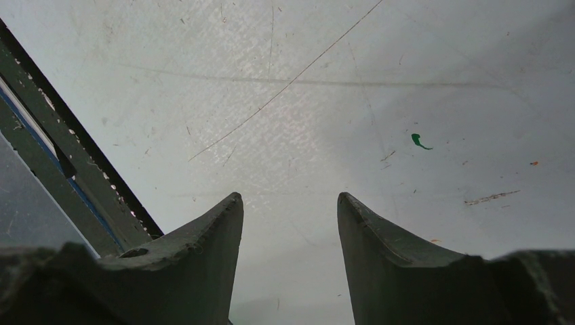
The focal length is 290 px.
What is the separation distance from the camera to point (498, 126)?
0.451 ft

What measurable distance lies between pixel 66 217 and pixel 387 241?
413 millimetres

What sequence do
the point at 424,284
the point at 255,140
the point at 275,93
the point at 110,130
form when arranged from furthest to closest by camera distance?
the point at 110,130, the point at 255,140, the point at 275,93, the point at 424,284

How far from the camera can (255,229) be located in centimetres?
23.4

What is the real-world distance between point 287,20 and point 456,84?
0.306ft

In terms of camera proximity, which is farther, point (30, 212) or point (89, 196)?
point (30, 212)

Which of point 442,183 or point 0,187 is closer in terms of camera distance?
point 442,183

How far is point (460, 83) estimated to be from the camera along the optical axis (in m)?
0.137

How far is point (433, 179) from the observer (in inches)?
6.31

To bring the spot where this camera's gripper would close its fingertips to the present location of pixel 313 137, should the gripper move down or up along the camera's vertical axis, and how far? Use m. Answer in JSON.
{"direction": "up", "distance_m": 0.033}

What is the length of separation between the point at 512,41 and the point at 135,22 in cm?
22.3

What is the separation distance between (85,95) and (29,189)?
8.44 inches

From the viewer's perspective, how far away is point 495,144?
14.1 centimetres

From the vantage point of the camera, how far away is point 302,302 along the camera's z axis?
0.246 m

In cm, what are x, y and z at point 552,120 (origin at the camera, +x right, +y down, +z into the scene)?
(11.7, -1.9, 12.8)

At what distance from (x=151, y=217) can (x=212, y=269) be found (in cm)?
23.0

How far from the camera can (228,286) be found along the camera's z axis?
4.63 inches

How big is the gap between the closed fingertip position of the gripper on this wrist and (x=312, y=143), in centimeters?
4.7

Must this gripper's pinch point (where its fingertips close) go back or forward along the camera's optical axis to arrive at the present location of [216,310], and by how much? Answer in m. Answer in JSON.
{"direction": "back", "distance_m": 0.051}

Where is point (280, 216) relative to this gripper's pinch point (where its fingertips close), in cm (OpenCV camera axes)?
(-0.6, 2.2, 6.9)

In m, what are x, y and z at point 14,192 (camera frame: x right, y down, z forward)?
(-0.377, 0.041, 0.395)

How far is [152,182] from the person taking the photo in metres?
0.266

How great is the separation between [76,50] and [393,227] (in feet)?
0.919

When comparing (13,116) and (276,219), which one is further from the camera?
(13,116)

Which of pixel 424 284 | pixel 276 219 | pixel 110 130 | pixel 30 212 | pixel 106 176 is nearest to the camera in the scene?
pixel 424 284

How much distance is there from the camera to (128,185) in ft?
0.932

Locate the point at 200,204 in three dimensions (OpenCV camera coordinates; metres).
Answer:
(-0.077, 0.036, 0.251)
